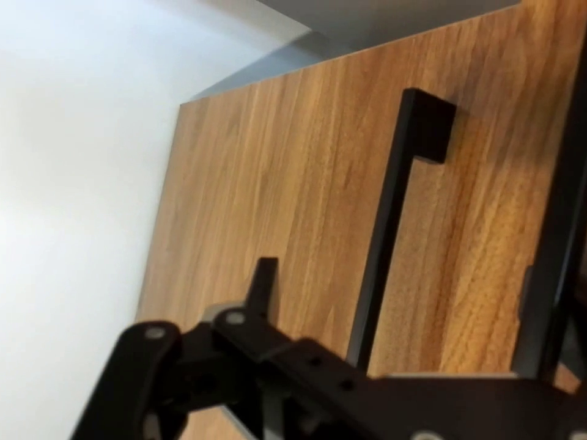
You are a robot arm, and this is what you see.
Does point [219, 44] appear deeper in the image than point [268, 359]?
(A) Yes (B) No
A
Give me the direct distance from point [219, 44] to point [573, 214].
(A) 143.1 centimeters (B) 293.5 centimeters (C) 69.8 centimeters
C
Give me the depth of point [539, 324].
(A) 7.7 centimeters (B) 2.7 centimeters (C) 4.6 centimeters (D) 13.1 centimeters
D
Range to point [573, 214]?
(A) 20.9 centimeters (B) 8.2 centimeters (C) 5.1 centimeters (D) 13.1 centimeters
D
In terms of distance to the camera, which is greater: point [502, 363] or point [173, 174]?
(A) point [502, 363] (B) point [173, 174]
B
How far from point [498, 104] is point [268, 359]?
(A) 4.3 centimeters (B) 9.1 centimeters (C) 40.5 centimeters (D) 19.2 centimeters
D
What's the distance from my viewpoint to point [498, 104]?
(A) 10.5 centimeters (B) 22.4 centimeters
B
